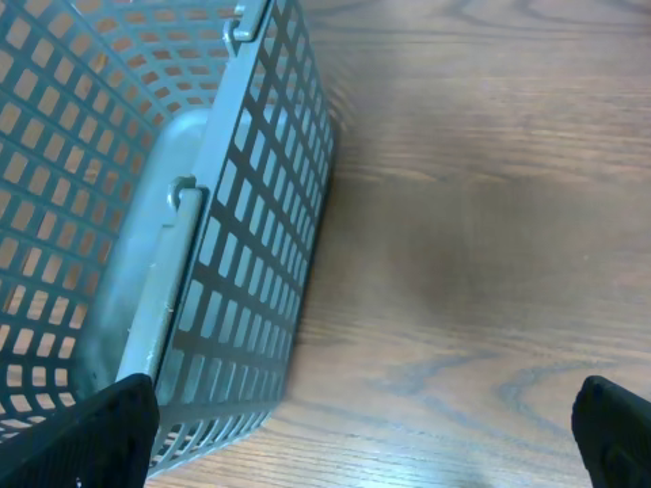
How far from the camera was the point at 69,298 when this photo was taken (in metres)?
0.469

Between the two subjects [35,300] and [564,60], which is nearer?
[35,300]

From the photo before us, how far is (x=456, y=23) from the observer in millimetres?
533

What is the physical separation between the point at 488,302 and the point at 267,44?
0.971 feet

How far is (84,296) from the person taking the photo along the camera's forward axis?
487 mm

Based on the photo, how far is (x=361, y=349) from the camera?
42.9 cm

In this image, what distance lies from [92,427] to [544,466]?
0.386 m

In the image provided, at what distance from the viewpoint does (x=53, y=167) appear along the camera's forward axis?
428mm

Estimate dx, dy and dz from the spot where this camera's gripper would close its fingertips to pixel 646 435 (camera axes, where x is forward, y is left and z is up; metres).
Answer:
(-0.029, -0.045, 0.003)

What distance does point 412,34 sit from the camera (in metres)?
0.545

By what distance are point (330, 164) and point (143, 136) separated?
0.755ft

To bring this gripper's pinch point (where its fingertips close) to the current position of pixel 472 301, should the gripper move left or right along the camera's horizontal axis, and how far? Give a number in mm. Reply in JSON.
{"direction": "right", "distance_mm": 136}

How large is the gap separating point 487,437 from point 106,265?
432 millimetres

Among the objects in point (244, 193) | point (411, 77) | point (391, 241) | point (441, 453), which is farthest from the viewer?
point (411, 77)

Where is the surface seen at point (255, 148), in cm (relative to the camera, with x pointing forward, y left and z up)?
(27.4, 4.2, 5.8)

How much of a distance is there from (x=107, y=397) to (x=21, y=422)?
1.247ft

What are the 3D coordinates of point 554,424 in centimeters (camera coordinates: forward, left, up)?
(36.3, -19.7, -15.6)

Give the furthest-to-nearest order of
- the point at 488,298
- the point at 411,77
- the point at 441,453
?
1. the point at 411,77
2. the point at 488,298
3. the point at 441,453

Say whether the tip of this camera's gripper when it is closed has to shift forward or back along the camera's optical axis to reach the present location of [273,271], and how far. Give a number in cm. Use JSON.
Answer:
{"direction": "forward", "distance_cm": 24.6}

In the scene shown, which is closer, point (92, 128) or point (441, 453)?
point (441, 453)

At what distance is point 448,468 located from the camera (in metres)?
0.374

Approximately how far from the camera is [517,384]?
1.251 feet

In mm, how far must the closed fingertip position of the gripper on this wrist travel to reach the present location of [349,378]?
342

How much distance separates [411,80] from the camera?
521 millimetres

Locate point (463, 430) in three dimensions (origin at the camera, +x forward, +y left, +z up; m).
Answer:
(0.381, -0.123, -0.166)

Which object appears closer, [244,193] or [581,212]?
[244,193]

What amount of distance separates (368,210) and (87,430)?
0.411 m
